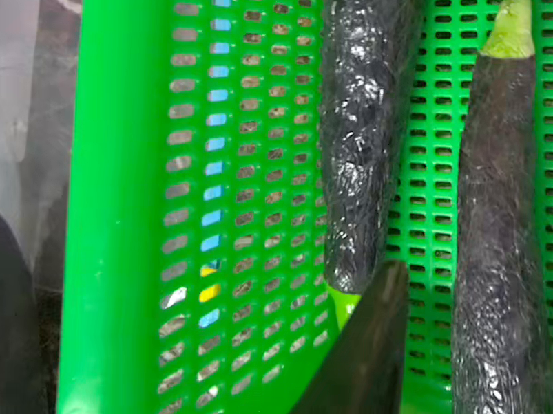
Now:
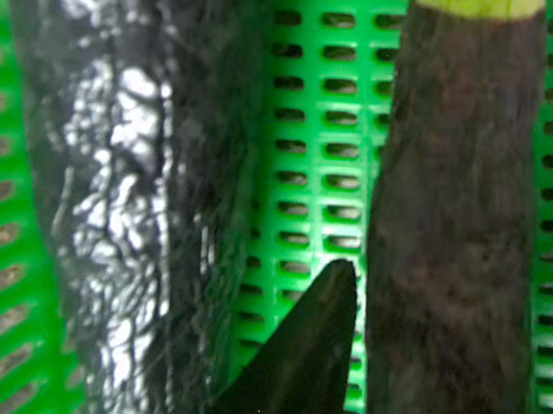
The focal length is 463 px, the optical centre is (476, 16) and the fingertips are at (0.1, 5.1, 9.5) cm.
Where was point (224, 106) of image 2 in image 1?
[398, 98]
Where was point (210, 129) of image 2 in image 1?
[393, 108]
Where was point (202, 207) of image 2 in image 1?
[387, 145]
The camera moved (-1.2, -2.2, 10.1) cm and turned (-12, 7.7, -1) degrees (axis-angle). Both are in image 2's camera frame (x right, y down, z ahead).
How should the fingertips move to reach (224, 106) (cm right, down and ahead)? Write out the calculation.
In image 1: (398, 98)
Lens distortion: small
Without the rotation = (398, 98) rotated by (12, -7.7, 1) degrees = (333, -1)
Disparity in x = 333 − 224 = 109 px
Pixels from centre = 333 − 476 = -143 px
Depth = (focal length × move right − pixels from centre × move ahead) ÷ disparity = (463 × (-1.2) − (-143) × 10.1) ÷ 109 = (-555.6 − (-1444.3)) ÷ 109 = 888.7 ÷ 109 = 8.2 cm
Right of the camera = (x − centre x) × depth ÷ focal length = (224 − 476) × 8.2 ÷ 463 = -4.5 cm
Down from the camera = (y − centre y) × depth ÷ focal length = (106 − 16) × 8.2 ÷ 463 = 1.6 cm
From the fingertips = (right, down, depth) − fingertips = (-4.5, 1.6, 8.2) − (0.1, 5.1, 9.5) = (-4.6, -3.5, -1.3) cm
Between the fingers? no
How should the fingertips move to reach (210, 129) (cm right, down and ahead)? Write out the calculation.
In image 1: (393, 108)
Lens distortion: small
Without the rotation = (393, 108) rotated by (12, -7.7, 1) degrees = (328, 9)
Disparity in y = 9 − 129 = -120 px
Pixels from centre = 9 − 16 = -7 px
Depth = (focal length × move down − pixels from centre × move ahead) ÷ disparity = (463 × (-2.2) − (-7) × 10.1) ÷ (-120) = (-1018.6 − (-70.7)) ÷ (-120) = -947.9 ÷ (-120) = 7.9 cm
Right of the camera = (x − centre x) × depth ÷ focal length = (210 − 476) × 7.9 ÷ 463 = -4.5 cm
Down from the camera = (y − centre y) × depth ÷ focal length = (129 − 16) × 7.9 ÷ 463 = 1.9 cm
From the fingertips = (right, down, depth) − fingertips = (-4.5, 1.9, 7.9) − (0.1, 5.1, 9.5) = (-4.6, -3.2, -1.6) cm
Between the fingers? no
